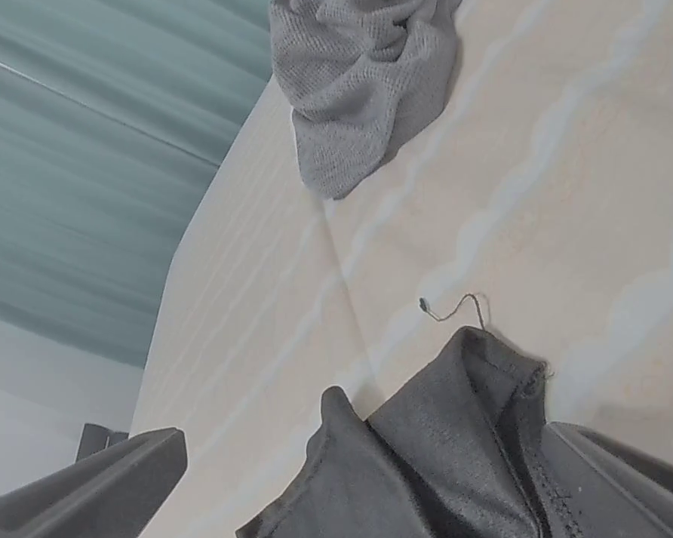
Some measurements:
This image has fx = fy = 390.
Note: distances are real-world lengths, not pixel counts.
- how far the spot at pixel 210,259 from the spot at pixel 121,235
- 1.47 meters
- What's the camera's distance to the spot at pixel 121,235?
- 1.87 meters
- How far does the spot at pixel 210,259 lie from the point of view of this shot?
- 0.70 meters
